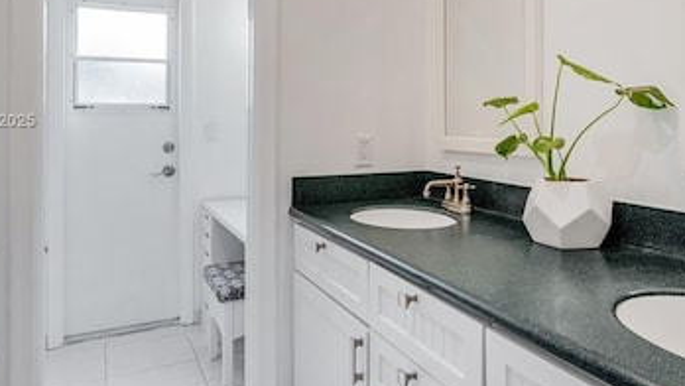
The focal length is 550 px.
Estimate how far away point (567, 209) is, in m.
1.362
